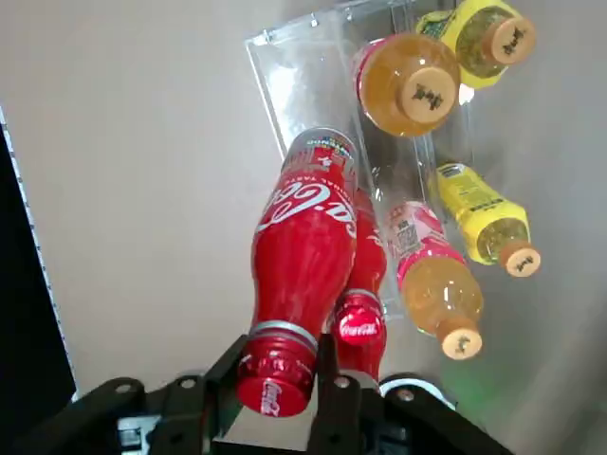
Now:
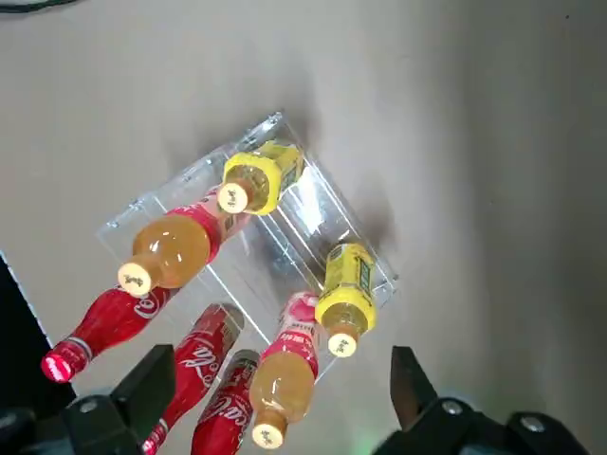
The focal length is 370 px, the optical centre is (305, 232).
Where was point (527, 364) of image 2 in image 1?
[556, 326]
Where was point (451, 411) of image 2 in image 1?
on the gripper
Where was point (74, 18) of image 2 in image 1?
out of view
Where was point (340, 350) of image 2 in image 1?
[520, 268]
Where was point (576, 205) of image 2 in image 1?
out of view
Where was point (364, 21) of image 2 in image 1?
out of view
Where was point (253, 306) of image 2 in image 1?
hidden
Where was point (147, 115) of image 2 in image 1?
out of view
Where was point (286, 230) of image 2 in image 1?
hidden
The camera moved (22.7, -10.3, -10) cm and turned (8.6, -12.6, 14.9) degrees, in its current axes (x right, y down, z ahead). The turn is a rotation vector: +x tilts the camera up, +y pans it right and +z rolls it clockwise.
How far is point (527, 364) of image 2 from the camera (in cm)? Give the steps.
In image 1: (556, 326)
Lens distortion: small
With the camera's turn undone = (556, 326) rotated by (-8.6, 12.6, -14.9) degrees = (744, 315)
Disparity in x = 744 − 527 = 217 px
Pixels from centre = 744 − 305 = 439 px
Depth = (focal length × move right − pixels from centre × move ahead) ÷ disparity = (370 × 22.7 − 439 × (-10)) ÷ 217 = (8399 − (-4390)) ÷ 217 = 12789 ÷ 217 = 58.9 cm
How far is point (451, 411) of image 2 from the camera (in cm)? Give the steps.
In image 1: it moves with the camera, so can't triangulate
Depth ≈ 9.3 cm
